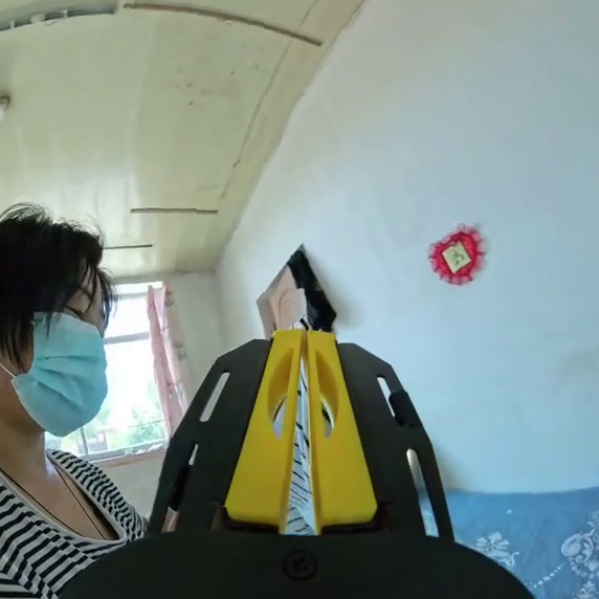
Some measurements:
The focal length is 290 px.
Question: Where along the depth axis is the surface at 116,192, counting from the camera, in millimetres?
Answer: 3039

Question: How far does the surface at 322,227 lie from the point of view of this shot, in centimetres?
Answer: 265.0

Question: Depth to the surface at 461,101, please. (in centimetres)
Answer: 138.6

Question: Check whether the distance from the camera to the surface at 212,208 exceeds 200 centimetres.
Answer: Yes.

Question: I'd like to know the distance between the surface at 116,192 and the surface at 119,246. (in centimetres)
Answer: 111.8

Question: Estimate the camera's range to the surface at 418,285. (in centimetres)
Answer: 183.9

